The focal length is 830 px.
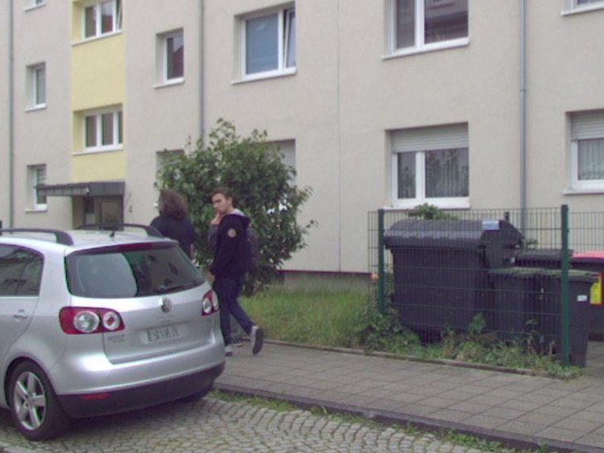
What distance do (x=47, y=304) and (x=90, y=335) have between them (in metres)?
0.45

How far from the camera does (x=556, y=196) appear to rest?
13031 millimetres

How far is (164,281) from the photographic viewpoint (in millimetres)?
6541

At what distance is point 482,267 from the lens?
8.60 meters

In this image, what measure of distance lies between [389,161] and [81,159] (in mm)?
9576

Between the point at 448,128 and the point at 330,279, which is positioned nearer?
the point at 448,128

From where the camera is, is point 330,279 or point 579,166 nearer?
point 579,166

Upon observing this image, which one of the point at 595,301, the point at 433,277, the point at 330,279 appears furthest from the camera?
the point at 330,279

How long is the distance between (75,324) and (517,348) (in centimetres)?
430

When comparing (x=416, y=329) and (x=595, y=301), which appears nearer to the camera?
(x=595, y=301)

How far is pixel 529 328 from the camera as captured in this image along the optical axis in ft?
27.0

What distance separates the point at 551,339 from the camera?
8188 millimetres

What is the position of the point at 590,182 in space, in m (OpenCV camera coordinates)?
(4.49, -0.67, 12.94)

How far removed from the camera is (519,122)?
13444 millimetres

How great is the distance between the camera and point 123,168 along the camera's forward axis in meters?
20.3

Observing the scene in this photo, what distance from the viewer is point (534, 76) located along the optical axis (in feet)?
43.5

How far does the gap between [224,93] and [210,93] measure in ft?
1.52

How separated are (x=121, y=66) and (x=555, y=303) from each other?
14.7 meters

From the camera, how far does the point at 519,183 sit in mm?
13420

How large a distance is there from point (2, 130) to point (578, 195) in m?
17.3

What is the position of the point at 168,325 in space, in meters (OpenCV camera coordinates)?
(-1.04, 0.76, 6.55)

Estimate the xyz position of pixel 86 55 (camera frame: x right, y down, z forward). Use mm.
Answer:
(-5525, -4257, 21284)

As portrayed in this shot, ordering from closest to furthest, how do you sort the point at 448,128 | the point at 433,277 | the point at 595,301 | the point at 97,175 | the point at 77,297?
the point at 77,297, the point at 595,301, the point at 433,277, the point at 448,128, the point at 97,175
